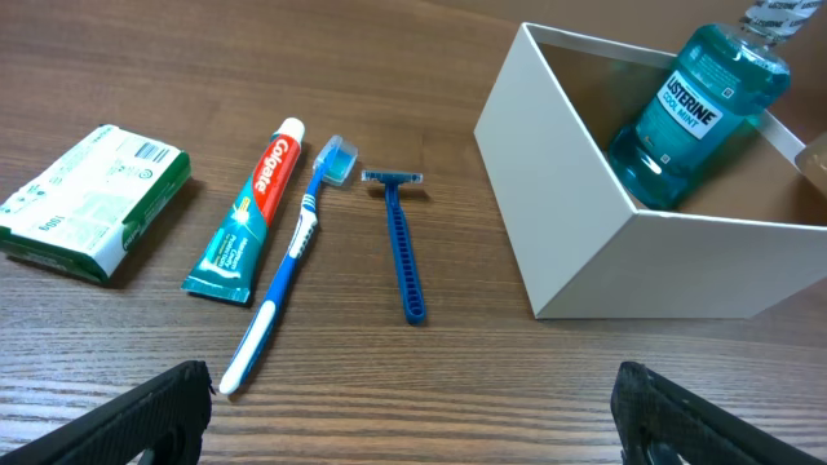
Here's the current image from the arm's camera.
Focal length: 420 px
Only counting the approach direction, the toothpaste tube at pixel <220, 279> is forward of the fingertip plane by 12cm.
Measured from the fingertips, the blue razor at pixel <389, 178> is 21cm away.
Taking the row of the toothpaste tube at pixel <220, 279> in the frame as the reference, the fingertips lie below it.
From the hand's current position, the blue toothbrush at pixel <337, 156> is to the left.
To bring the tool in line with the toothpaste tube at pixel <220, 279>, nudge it left.
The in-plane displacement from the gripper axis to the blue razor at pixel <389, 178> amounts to 2cm to the left and 2cm down.
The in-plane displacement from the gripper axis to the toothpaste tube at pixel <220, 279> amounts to 10cm to the left and 5cm down.
